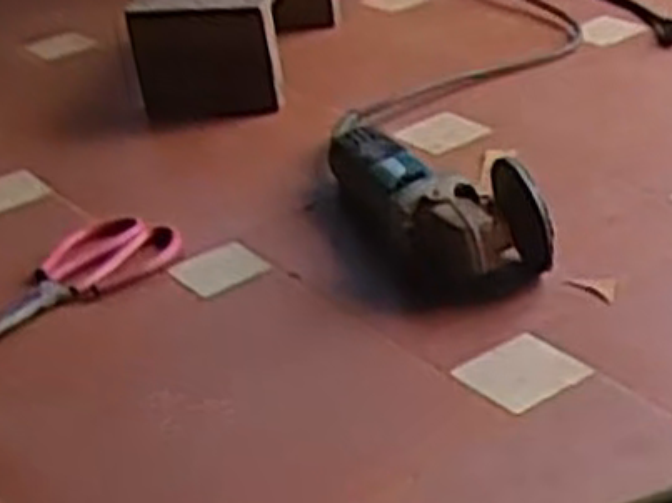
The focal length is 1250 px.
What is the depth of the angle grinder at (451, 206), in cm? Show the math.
Endpoints: (337, 185), (555, 233)
Actual size ≈ 18.0 cm
Size in the image = √((555 − 337)² + (233 − 185)²) = 223 px
Distance from the camera = focal length × actual size ÷ size in the image = 1250 × 18.0 ÷ 223 = 100.9 cm
